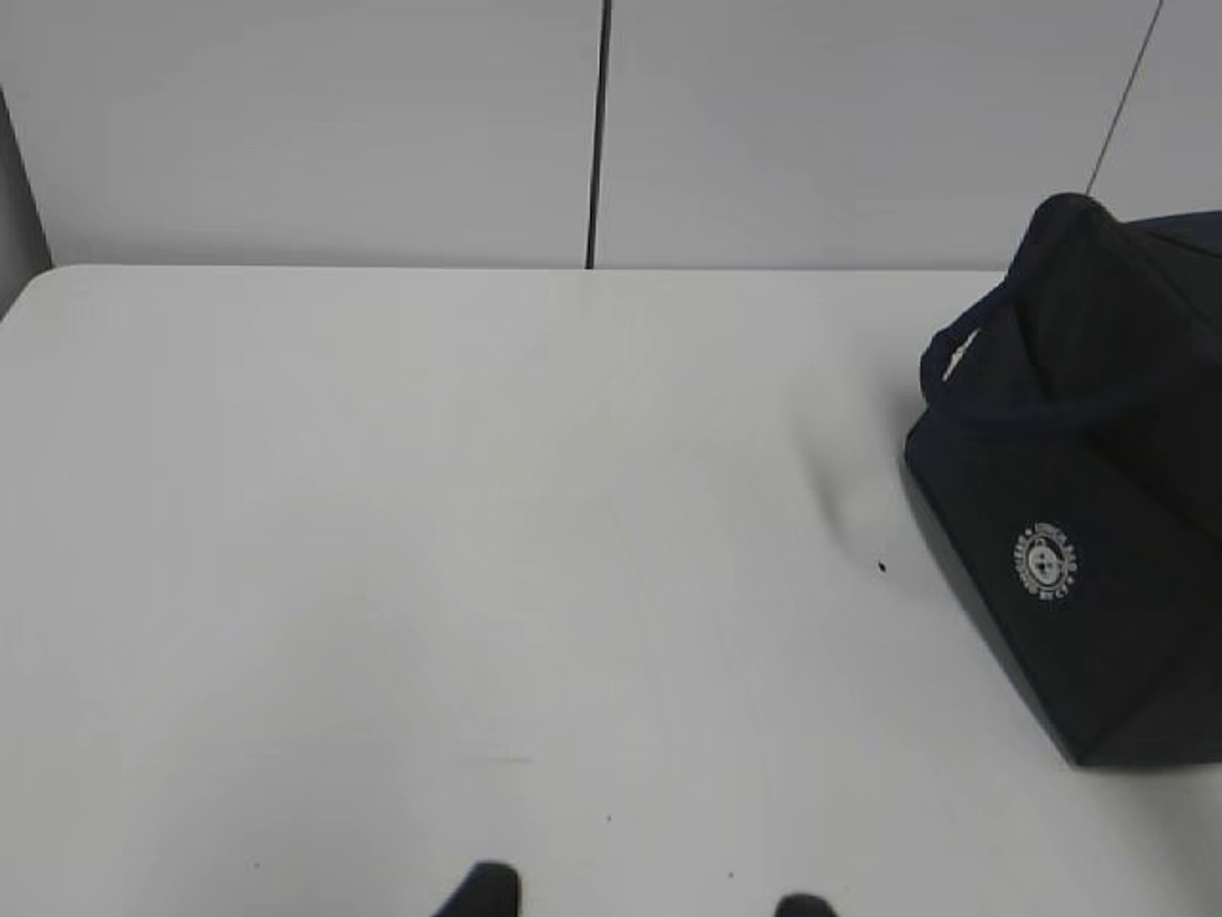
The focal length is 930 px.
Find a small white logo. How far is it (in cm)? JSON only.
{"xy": [1045, 558], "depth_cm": 41.7}
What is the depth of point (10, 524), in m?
0.478
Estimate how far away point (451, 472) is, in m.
0.516
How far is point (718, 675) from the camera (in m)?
0.441
